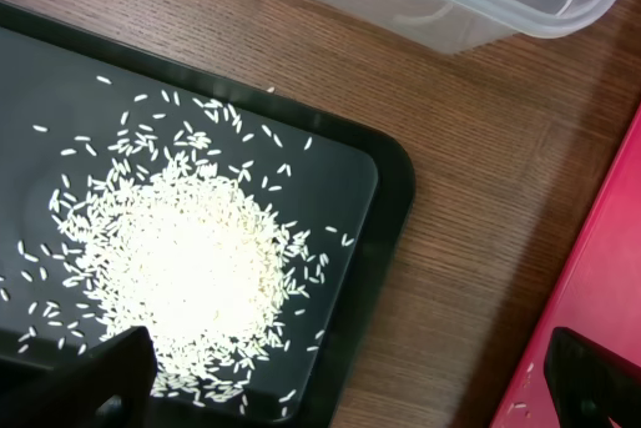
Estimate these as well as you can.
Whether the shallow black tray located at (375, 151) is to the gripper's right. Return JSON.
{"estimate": true}

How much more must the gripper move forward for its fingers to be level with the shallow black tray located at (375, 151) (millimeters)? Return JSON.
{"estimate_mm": 131}

